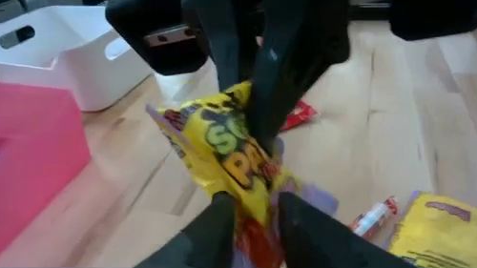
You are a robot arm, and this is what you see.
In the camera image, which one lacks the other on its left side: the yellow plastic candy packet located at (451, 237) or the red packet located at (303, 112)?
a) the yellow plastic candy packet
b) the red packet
b
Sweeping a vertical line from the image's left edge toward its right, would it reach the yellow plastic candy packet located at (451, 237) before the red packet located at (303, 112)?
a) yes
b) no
b
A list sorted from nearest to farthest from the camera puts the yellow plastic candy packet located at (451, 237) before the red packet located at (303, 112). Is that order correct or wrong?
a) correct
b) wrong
a
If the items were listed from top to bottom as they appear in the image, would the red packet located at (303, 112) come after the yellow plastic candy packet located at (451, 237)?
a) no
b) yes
a
